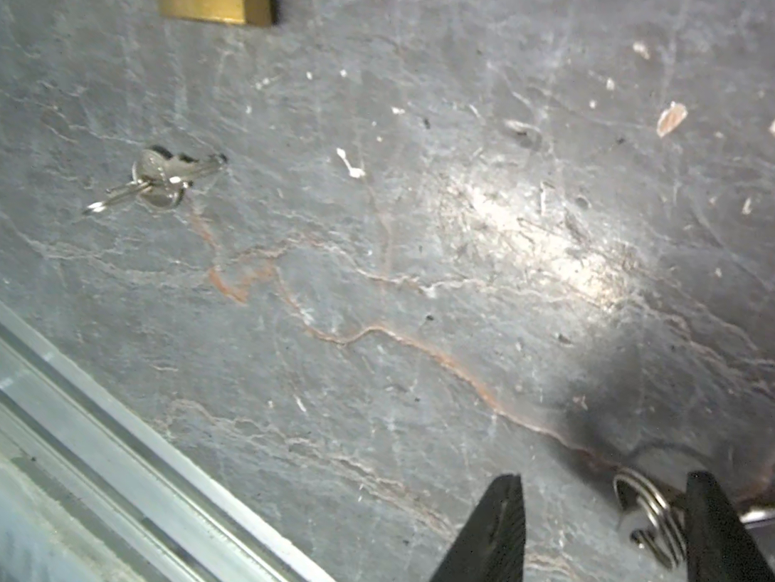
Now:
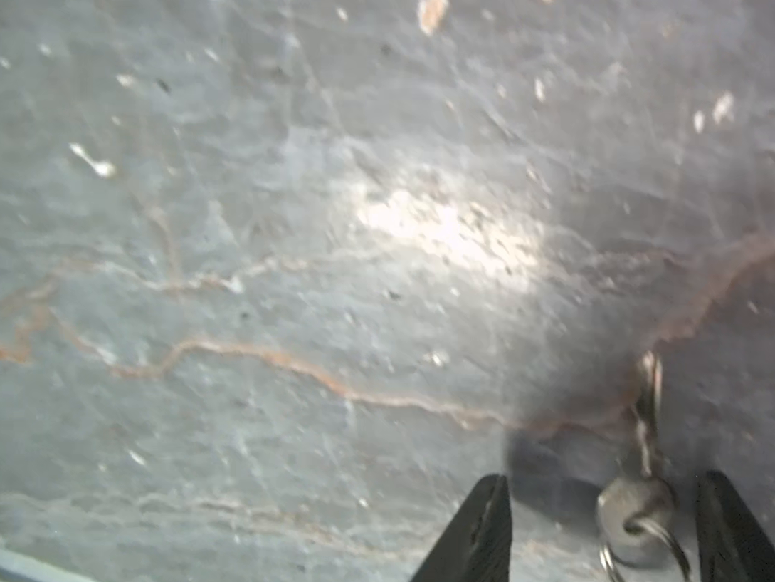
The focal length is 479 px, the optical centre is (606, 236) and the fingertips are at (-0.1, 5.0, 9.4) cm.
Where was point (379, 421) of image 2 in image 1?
[516, 440]
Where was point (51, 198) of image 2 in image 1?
[307, 184]
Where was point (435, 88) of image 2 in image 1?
[654, 182]
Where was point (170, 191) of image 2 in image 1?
[404, 204]
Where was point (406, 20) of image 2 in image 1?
[646, 122]
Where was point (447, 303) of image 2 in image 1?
[608, 359]
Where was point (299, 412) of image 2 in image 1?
[449, 411]
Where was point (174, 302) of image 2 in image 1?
[376, 291]
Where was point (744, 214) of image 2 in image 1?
out of view
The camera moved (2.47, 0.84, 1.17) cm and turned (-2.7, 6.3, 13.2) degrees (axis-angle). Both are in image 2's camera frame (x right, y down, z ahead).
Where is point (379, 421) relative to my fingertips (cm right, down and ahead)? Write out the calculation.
Same point in image 1: (516, 440)
Lens distortion: small
With the camera's turn undone = (516, 440) rotated by (2.7, -6.3, -13.2) degrees = (510, 439)
Shift in x = 510 - 379 = 131 px
Pixels from centre = 510 - 606 = -96 px
Depth = (focal length · move right - pixels from centre · move ahead) / shift = (479 · 2.47 - (-96) · 1.17) / 131 = (1183.13 - (-112.32)) / 131 = 1295.45 / 131 = 9.9 cm
Right of the camera ≈ -4.7 cm
Down from the camera ≈ 3.6 cm
From the fingertips = (right, down, depth) - fingertips = (-4.7, 3.6, 9.9) - (-0.1, 5.0, 9.4) = (-4.6, -1.4, 0.5) cm
Between the fingers? maybe
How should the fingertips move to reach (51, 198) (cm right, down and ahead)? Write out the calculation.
Same point in image 1: (307, 184)
Lens distortion: small
With the camera's turn undone = (307, 184) rotated by (2.7, -6.3, -13.2) degrees = (220, 238)
Shift in x = 220 - 51 = 169 px
Pixels from centre = 220 - 606 = -386 px
Depth = (focal length · move right - pixels from centre · move ahead) / shift = (479 · 2.47 - (-386) · 1.17) / 169 = (1183.13 - (-451.62)) / 169 = 1634.75 / 169 = 9.7 cm
Right of the camera = (x - centre x) · depth / focal length = (51 - 606) · 9.7 / 479 = -11.2 cm
Down from the camera = (y - centre y) · depth / focal length = (198 - 236) · 9.7 / 479 = -0.8 cm
From the fingertips = (right, down, depth) - fingertips = (-11.2, -0.8, 9.7) - (-0.1, 5.0, 9.4) = (-11.1, -5.8, 0.3) cm
Between the fingers? no
